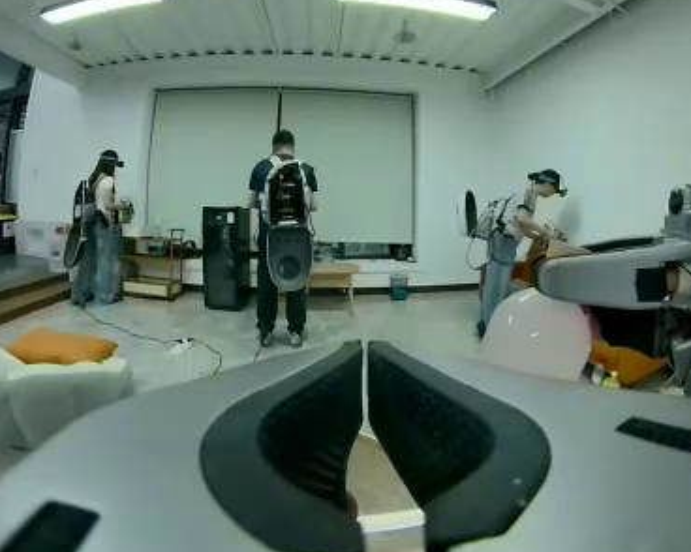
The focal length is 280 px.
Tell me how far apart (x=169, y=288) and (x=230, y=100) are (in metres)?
2.498

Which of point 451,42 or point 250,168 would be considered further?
point 250,168

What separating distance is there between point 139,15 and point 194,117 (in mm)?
1489

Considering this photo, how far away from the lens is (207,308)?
114.14 inches

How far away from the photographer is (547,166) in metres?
2.517

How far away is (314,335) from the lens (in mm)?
2486

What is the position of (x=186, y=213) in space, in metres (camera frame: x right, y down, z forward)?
(-2.128, -0.759, 3.438)

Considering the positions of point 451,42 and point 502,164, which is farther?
point 502,164

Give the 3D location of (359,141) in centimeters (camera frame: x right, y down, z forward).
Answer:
(17.6, -172.0, 333.7)

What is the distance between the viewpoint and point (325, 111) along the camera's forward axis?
3.211 meters

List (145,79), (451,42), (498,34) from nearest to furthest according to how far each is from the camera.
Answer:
(498,34) < (451,42) < (145,79)

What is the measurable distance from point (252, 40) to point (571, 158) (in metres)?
3.768

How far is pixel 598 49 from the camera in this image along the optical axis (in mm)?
1446

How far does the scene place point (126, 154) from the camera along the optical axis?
9.868ft

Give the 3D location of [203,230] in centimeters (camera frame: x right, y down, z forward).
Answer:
(-146.9, -42.7, 273.5)

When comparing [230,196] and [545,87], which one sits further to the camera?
[230,196]

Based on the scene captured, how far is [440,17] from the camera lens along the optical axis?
75.72 inches

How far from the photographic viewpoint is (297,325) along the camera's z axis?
228.3cm

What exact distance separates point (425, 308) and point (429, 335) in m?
0.648

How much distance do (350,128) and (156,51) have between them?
8.990ft

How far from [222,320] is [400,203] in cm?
253.1

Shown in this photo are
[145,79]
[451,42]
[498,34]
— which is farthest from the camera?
[145,79]

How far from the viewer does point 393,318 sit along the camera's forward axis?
2.877 meters
